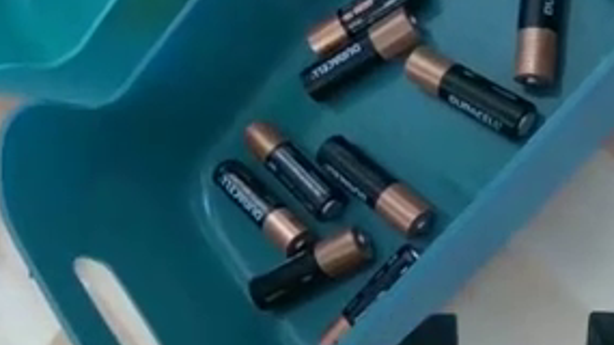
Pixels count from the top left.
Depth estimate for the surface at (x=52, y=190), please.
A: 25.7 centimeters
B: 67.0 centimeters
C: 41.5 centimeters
A
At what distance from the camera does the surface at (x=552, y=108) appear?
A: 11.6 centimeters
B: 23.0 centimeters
B
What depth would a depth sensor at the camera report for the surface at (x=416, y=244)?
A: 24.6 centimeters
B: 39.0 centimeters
A
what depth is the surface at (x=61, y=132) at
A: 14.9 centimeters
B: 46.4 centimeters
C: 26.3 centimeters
C
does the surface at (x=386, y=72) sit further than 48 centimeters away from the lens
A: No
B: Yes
A
